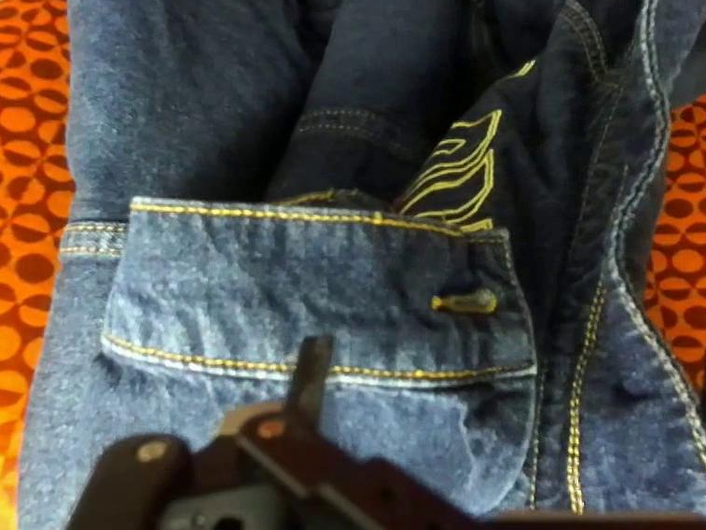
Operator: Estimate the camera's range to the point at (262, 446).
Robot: 11.1cm.
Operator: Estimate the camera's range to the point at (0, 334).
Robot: 24.7cm.
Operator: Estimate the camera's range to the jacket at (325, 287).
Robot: 17.9cm.
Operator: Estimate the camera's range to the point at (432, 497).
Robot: 9.1cm.
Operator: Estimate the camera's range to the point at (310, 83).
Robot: 30.8cm.
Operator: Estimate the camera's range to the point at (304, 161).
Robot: 27.3cm.
